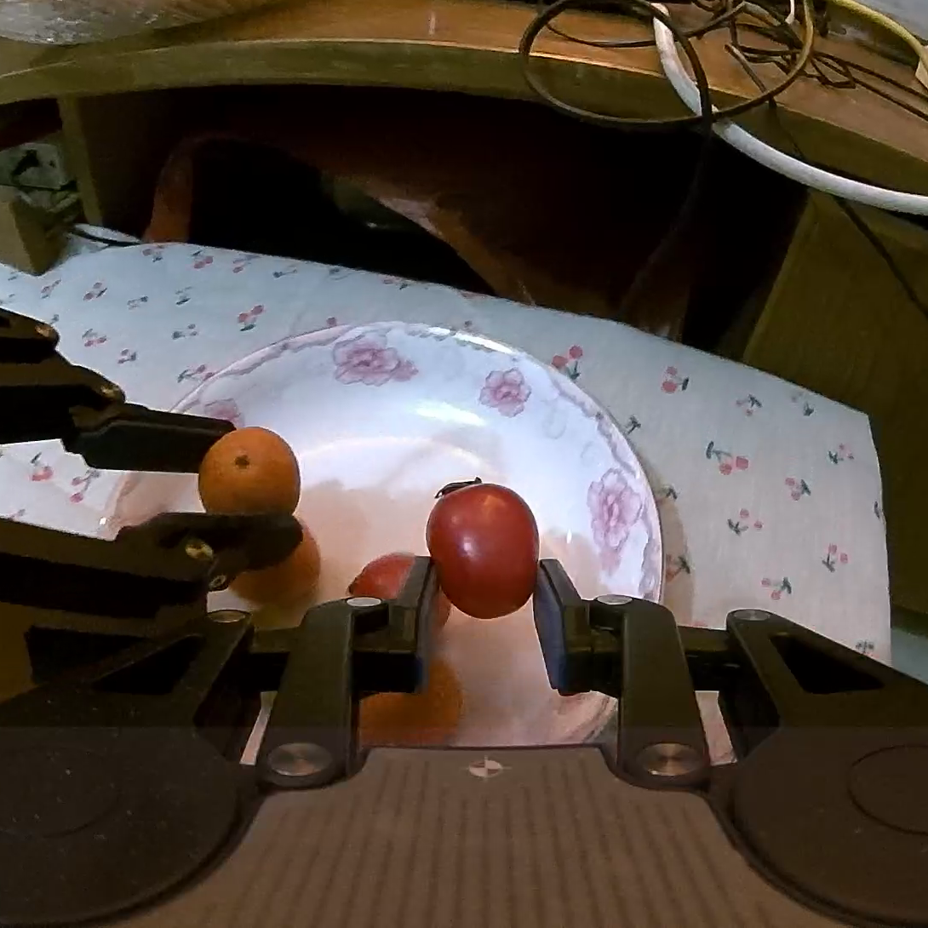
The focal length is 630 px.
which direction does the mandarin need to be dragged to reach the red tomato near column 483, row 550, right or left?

right

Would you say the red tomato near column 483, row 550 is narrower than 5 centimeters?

Yes.

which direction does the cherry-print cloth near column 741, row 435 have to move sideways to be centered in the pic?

left

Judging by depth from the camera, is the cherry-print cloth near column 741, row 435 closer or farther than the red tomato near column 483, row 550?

farther

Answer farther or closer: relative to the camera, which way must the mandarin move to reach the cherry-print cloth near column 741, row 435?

farther

